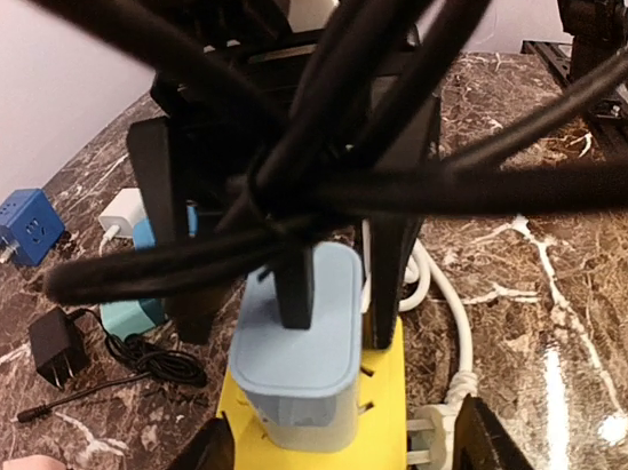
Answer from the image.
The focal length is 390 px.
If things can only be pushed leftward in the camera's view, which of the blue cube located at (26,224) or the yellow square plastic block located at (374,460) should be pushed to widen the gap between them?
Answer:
the blue cube
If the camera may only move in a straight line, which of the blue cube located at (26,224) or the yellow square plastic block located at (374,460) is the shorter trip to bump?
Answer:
the yellow square plastic block
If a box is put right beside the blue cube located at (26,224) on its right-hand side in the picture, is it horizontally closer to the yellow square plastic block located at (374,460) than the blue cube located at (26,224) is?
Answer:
yes
